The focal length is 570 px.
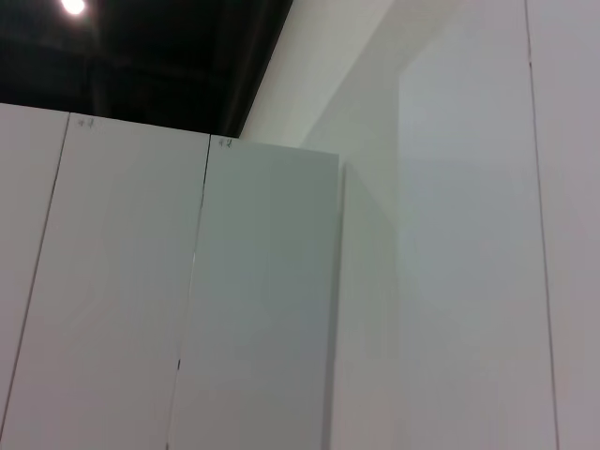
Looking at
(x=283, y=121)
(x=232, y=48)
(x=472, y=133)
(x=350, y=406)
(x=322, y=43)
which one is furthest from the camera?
(x=232, y=48)

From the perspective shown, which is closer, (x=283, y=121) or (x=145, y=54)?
(x=283, y=121)

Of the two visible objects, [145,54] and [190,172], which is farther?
[145,54]

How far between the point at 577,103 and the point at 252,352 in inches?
35.98

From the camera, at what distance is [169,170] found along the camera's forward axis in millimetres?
1429

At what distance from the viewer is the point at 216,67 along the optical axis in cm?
498.9

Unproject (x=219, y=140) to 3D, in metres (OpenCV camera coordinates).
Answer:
(-0.223, -0.224, 1.464)

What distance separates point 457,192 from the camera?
86.0 cm

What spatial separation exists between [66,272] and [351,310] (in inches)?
26.51

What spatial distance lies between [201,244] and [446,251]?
699 millimetres

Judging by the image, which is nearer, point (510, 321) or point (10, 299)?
point (510, 321)

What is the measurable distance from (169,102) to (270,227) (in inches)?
168.00

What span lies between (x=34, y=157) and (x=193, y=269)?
18.81 inches

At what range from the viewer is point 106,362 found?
1.301m

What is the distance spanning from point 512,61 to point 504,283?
30.2cm

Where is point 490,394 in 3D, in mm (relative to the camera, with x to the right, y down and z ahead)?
(234, 212, 726)

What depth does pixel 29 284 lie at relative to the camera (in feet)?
4.342

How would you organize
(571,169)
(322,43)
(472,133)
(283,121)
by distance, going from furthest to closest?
(283,121), (322,43), (472,133), (571,169)

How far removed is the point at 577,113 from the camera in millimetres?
649

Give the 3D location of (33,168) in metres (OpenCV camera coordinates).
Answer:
(-0.661, -0.142, 1.388)

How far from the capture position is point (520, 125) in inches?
29.16

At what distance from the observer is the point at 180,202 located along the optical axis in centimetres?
140.8

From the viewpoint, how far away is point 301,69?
193.9 centimetres
